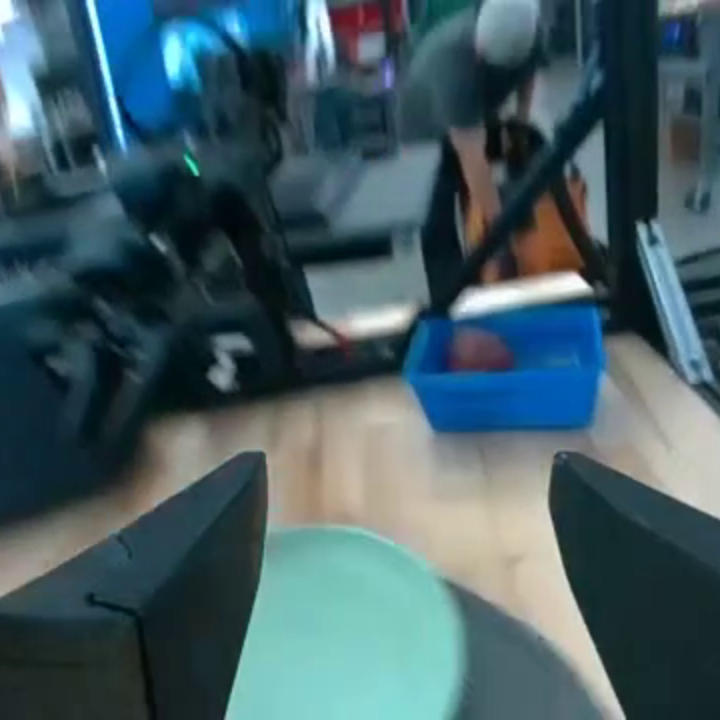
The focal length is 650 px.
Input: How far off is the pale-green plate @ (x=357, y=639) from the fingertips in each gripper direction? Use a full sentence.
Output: Relative to the jaws and in their own frame, the pale-green plate @ (x=357, y=639) is 0.8 centimetres to the left, 20.6 centimetres down and 18.6 centimetres forward.
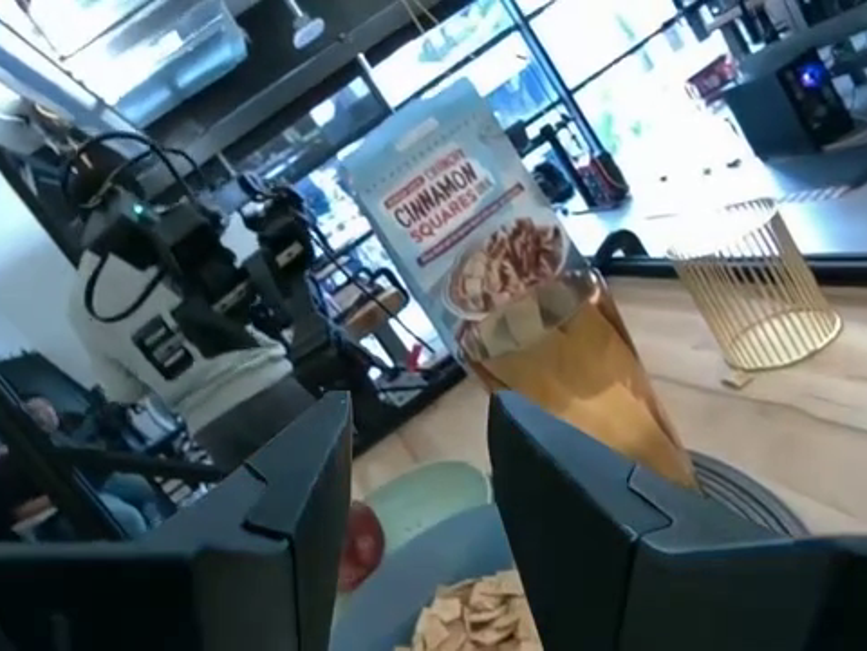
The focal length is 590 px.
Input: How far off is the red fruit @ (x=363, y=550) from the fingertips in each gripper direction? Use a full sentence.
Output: Relative to the jaws and in their own frame, the red fruit @ (x=363, y=550) is 2.5 centimetres to the left, 25.5 centimetres down and 25.7 centimetres forward.
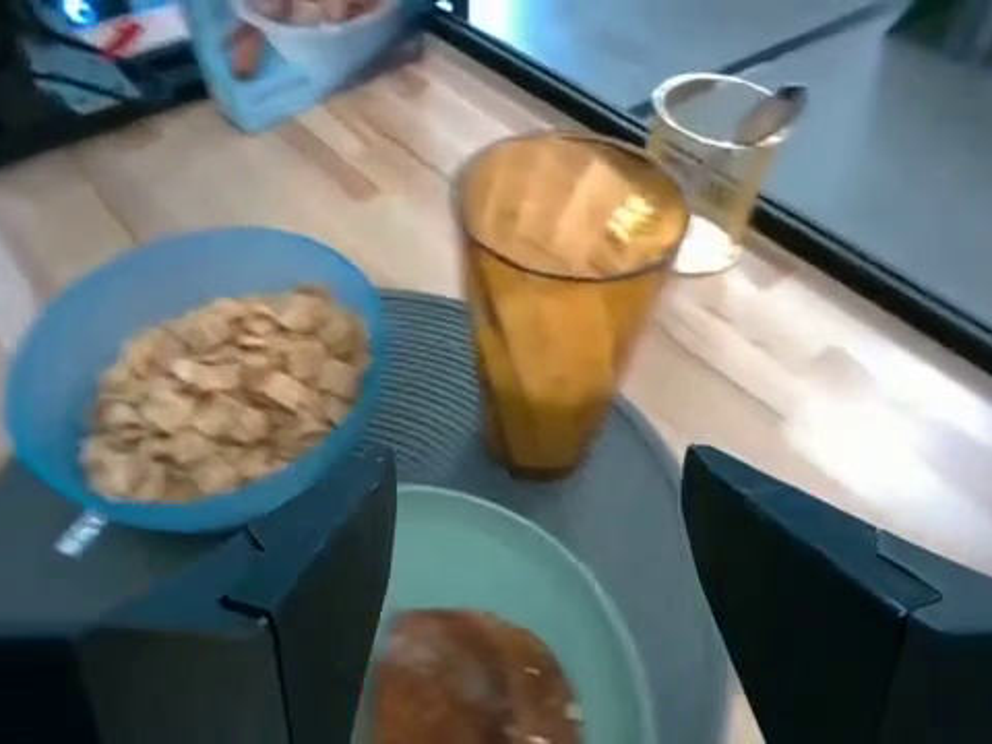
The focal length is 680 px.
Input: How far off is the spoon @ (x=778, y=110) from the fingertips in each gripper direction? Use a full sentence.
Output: Relative to the jaws and in their own frame, the spoon @ (x=778, y=110) is 15.3 centimetres to the right, 6.3 centimetres up and 32.6 centimetres forward.
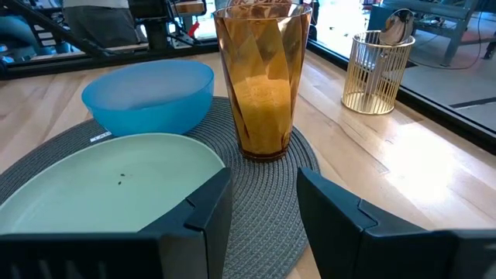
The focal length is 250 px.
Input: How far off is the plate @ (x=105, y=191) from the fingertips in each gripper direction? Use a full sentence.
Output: Relative to the jaws and in their own frame, the plate @ (x=105, y=191) is 16.2 centimetres to the left, 8.8 centimetres down and 13.3 centimetres forward.
